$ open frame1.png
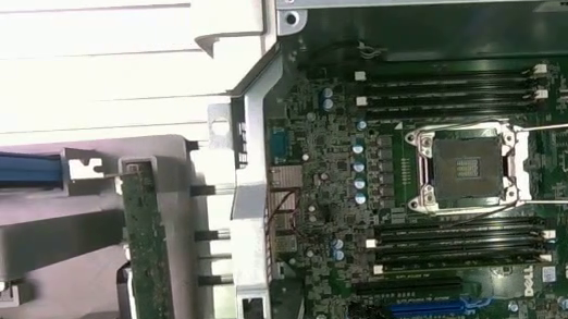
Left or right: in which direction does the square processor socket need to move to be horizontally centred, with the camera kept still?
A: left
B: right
A

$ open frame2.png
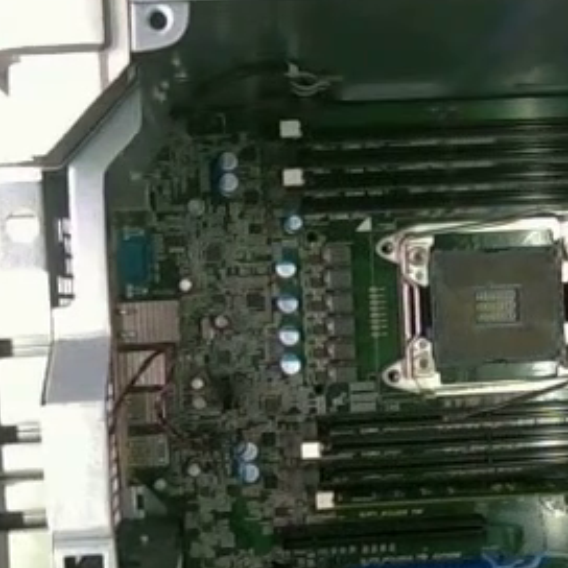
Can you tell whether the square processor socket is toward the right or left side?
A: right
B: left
A

